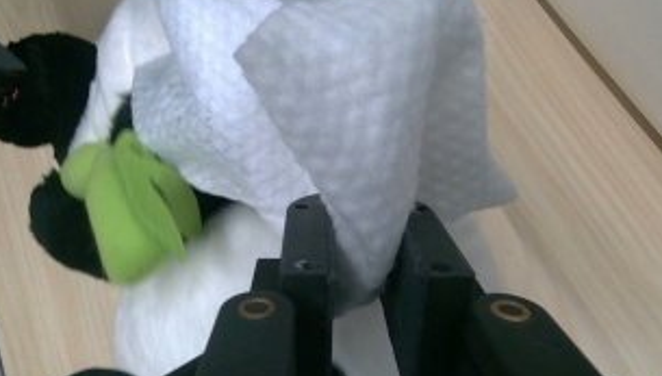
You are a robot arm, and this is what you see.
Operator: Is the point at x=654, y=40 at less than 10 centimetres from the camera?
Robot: No
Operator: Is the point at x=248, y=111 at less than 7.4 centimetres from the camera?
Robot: No
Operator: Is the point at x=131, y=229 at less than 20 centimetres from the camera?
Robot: Yes
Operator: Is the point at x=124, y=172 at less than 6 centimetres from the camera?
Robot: No
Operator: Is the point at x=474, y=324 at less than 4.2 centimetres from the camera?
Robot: No
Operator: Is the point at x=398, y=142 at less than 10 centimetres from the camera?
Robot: Yes
